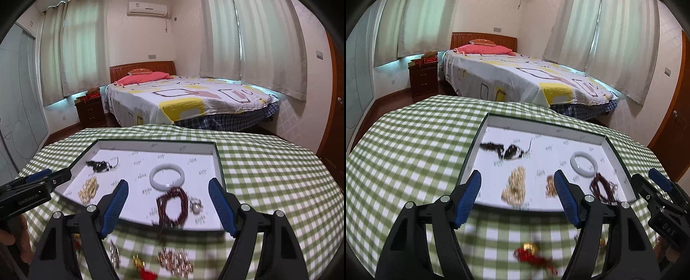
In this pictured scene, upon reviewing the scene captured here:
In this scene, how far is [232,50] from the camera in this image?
3.896ft

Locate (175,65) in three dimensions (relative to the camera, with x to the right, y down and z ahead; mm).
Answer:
(173, -1770, 2436)

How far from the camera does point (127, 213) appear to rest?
7.48 inches

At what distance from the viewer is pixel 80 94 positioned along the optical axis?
5.944ft

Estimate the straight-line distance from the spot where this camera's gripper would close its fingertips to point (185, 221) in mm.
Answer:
86

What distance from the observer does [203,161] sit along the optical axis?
0.29 metres

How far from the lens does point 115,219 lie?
7.0 centimetres

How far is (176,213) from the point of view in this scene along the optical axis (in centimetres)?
18.7

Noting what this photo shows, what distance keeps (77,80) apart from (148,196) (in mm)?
2386

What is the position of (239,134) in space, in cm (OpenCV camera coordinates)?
(26.2, -4.8, 42.4)

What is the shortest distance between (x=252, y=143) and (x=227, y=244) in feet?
0.98

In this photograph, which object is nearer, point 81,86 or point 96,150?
point 96,150

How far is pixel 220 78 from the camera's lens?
157.3cm

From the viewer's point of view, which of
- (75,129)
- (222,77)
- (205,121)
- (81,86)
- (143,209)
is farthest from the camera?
(75,129)

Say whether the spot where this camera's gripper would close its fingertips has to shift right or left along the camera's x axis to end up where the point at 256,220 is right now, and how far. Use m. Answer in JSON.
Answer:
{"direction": "right", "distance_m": 0.048}

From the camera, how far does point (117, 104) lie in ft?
3.86

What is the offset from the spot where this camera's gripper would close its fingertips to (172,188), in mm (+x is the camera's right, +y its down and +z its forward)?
(7, 32, 88)

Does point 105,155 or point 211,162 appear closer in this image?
point 211,162

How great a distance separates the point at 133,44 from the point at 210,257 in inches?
112.35

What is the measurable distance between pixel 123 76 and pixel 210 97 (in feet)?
6.73

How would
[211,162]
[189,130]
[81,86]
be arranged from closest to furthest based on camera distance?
1. [211,162]
2. [189,130]
3. [81,86]

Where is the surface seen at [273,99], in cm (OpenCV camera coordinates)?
(111.9, -51.3, 98.2)

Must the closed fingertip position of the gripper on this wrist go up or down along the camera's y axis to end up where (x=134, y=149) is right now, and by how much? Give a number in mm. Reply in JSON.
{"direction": "up", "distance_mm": 33}

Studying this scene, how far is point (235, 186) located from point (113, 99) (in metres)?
1.54

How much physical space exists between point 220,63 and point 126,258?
2.04 metres

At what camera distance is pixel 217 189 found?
0.290 ft

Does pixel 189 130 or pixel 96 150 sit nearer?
pixel 96 150
